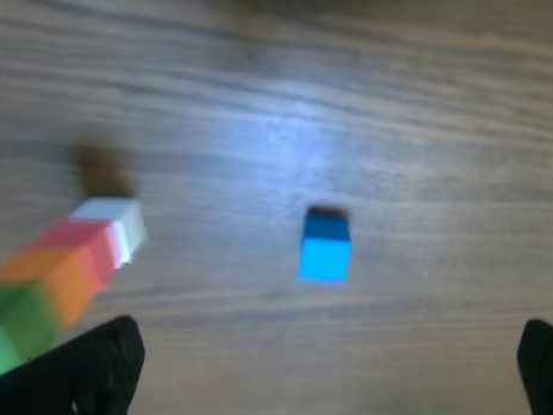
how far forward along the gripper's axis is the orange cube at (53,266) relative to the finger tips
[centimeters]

5.4 cm

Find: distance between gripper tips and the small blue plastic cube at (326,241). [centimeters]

10.7 cm

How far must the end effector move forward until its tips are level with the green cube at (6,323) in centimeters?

2.4 cm

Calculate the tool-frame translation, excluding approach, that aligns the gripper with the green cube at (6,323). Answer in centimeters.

11.3 cm left; 2.1 cm down

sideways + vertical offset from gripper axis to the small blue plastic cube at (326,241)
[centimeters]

0.5 cm left; 3.5 cm down

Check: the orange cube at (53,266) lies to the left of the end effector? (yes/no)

yes

